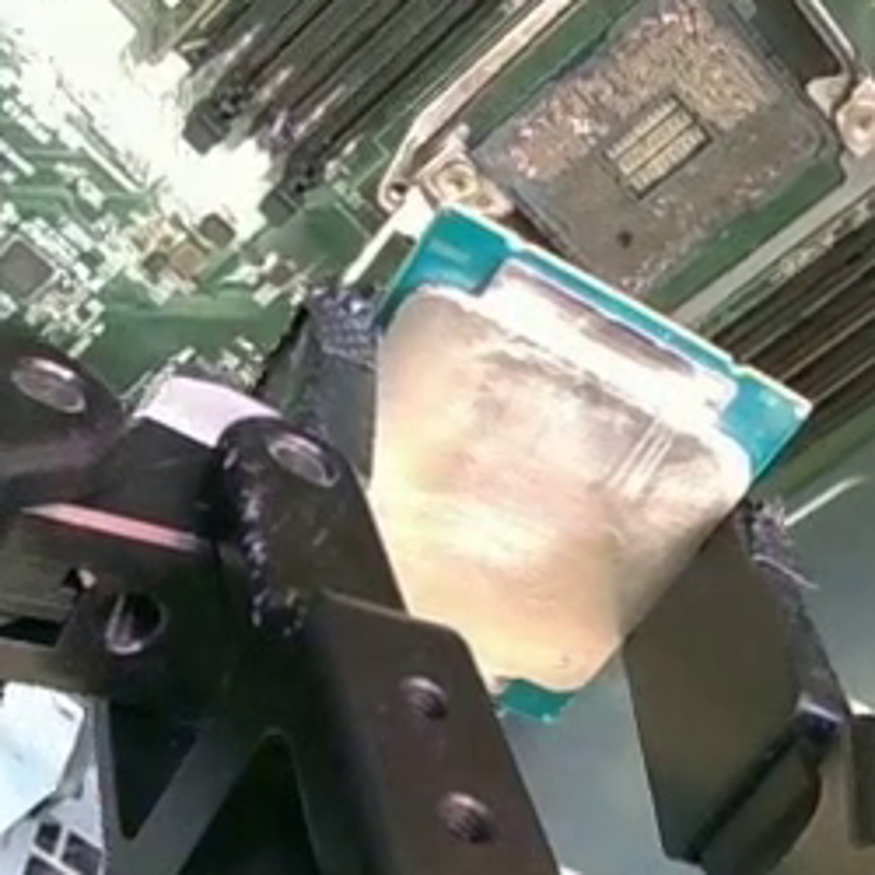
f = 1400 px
Q1. In this image, is the chip at (670,131) narrower than 7 cm? Write 1 for yes and 0 for no.
A1. 1

Q2. So how far away from us is the chip at (670,131) in this picture (cm)? No need to be exact.
A2. 29 cm.

Q3. Compute the norm of the vector from the motherboard at (764,15) to the chip at (670,131). Measure in cm. No need to be exact.
A3. 3 cm.

